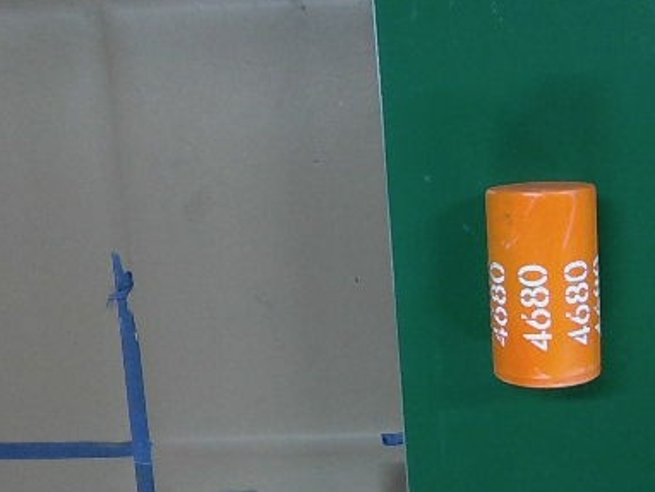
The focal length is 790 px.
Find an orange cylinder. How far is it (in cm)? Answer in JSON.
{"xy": [540, 222], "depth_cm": 31.9}
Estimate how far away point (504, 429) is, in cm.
36.3
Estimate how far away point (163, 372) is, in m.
0.442
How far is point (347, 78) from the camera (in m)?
0.415
